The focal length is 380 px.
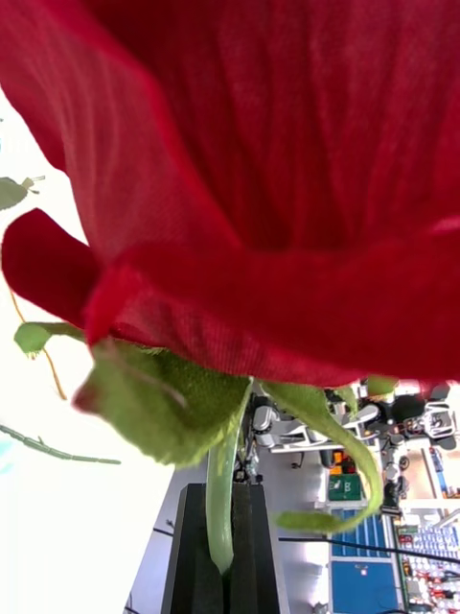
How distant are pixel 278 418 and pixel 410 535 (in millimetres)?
2680

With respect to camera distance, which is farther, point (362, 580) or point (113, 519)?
point (362, 580)

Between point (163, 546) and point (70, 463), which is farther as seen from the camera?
point (163, 546)

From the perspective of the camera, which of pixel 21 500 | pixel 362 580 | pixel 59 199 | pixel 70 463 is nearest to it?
pixel 21 500

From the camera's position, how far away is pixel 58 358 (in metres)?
0.425

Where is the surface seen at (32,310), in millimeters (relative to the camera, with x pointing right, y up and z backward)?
(-211, -3, -404)

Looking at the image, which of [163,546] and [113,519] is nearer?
[113,519]

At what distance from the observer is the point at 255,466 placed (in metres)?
2.396

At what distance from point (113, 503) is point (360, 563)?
14.286 feet

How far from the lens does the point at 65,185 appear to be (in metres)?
0.491

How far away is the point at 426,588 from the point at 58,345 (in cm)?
444.5

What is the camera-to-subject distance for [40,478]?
0.372m

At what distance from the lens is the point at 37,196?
1.454ft

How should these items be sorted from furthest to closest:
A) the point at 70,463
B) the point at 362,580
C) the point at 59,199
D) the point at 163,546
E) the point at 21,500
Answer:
1. the point at 362,580
2. the point at 163,546
3. the point at 59,199
4. the point at 70,463
5. the point at 21,500

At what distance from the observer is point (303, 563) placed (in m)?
3.542

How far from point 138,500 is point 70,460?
5.46 inches

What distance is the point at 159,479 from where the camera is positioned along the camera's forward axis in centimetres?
55.7

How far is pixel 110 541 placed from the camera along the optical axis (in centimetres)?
44.2

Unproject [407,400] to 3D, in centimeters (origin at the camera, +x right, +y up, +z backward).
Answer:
(101.8, -52.8, -211.5)

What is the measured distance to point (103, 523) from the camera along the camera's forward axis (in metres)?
0.438

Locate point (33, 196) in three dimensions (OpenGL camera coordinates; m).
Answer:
(-0.228, 0.130, -0.437)

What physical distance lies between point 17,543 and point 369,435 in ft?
7.287

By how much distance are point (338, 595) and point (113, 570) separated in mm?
4258
